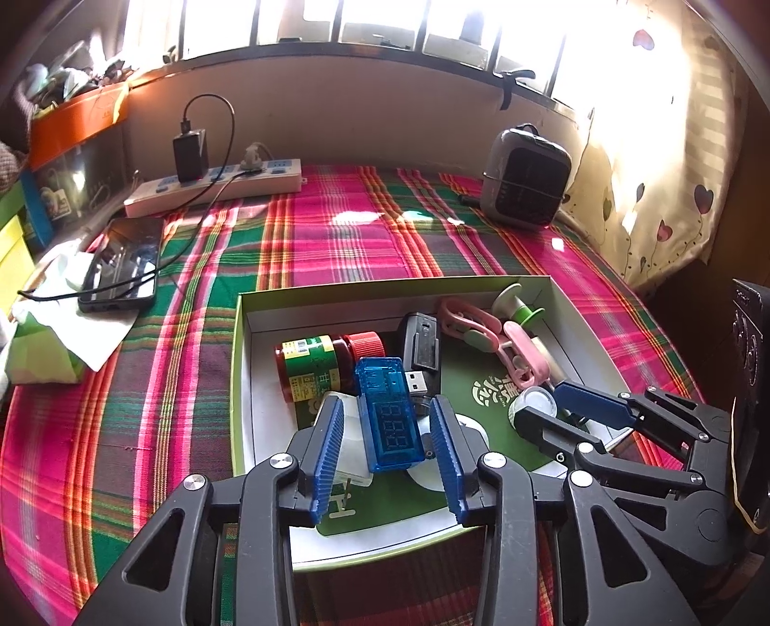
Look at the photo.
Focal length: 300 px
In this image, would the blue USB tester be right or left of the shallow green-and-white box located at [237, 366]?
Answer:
Right.
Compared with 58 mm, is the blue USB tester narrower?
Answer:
Yep.
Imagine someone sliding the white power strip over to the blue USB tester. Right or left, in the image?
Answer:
Right.
